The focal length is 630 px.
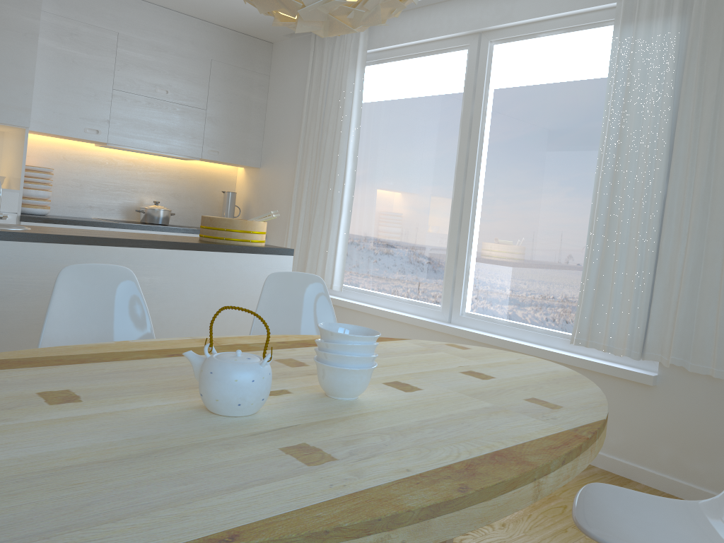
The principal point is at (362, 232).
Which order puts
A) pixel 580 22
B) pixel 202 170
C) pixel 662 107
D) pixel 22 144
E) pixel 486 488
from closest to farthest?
pixel 486 488
pixel 662 107
pixel 580 22
pixel 22 144
pixel 202 170

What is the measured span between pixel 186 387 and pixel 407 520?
26.9 inches

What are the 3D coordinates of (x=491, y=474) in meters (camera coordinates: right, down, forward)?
(0.22, 0.42, 1.08)

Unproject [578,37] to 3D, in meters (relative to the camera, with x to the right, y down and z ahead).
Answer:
(1.25, -1.12, 3.62)

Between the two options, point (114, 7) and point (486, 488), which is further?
point (114, 7)

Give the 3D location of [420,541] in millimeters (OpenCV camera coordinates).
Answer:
(87, 460, 930)

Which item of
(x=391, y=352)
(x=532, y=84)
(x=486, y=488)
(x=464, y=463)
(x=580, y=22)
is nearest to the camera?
(x=486, y=488)

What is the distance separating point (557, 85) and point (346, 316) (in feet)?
7.38

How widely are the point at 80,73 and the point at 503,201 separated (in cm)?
321

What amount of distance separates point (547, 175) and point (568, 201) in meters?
0.21

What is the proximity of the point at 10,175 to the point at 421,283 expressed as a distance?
3024 millimetres

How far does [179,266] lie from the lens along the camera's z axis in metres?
3.13

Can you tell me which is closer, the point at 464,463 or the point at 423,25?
the point at 464,463

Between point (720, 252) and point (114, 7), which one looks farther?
point (114, 7)

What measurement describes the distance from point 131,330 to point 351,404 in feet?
3.72

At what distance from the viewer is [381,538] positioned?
0.88m

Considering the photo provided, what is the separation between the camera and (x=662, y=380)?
3.07m

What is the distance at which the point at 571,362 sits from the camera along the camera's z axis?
11.0ft

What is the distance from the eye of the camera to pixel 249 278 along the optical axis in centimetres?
342

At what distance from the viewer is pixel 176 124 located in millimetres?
5178

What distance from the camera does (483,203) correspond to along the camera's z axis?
403 centimetres

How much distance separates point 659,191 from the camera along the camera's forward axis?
3.04 metres

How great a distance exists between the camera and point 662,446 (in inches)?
120
